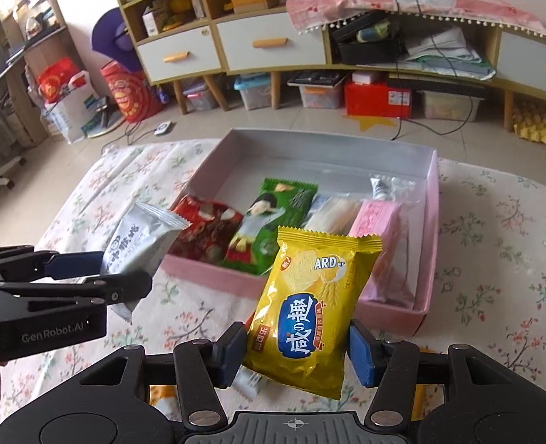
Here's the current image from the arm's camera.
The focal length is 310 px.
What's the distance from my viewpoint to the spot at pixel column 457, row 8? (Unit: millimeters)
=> 617 mm
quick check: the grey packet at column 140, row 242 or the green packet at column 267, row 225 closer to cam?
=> The grey packet
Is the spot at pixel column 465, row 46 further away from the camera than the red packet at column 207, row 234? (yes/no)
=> Yes
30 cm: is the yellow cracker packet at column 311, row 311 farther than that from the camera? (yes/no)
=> No
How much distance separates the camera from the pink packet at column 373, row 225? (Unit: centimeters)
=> 22.8 cm
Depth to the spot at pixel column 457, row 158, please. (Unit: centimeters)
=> 79.2 cm
